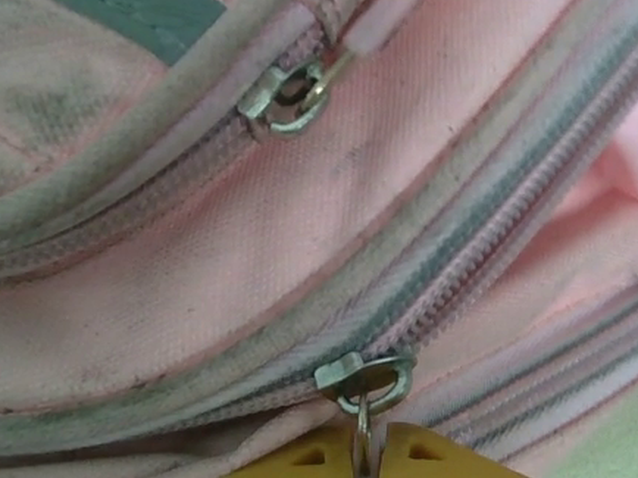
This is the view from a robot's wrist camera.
### What's the range from the camera to the backpack at x=190, y=234?
About 83 mm

### Tell me the distance between the camera and the spot at pixel x=443, y=211.
About 80 mm

### What's the distance from my viewpoint to the spot at pixel x=462, y=141?
About 80 mm

### Under 60 mm from the camera, the spot at pixel x=425, y=291?
Nope

### So how far away from us is the spot at pixel x=112, y=380 in this picture?
About 78 mm

### Any idea how far the backpack at x=190, y=234 is from the spot at pixel x=112, y=380?
About 22 mm

### What distance is the spot at pixel x=410, y=436 from the camera at?
About 84 mm

